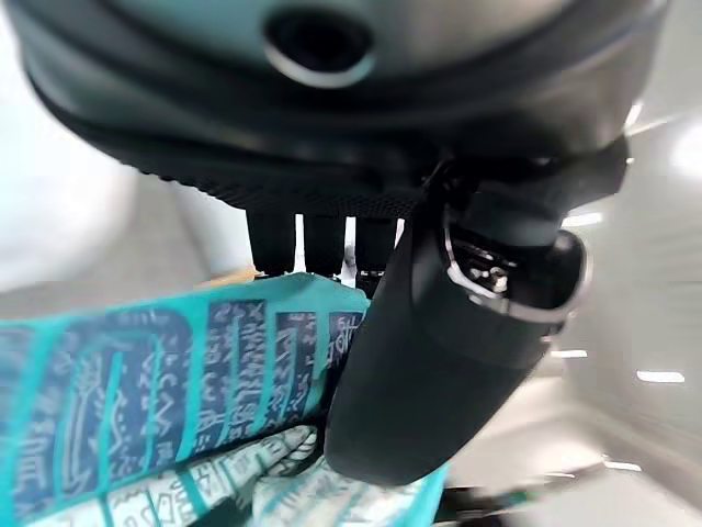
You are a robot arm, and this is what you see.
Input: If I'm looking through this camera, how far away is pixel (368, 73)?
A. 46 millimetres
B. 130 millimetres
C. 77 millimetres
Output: A
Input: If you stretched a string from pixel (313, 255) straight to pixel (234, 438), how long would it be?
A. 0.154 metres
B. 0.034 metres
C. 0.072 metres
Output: C
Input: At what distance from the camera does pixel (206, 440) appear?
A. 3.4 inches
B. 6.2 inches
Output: A
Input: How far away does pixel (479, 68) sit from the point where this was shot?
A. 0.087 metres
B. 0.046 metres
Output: B
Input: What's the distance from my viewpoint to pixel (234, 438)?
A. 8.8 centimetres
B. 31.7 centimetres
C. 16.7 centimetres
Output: A
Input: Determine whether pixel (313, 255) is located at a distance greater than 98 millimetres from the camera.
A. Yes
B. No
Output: A
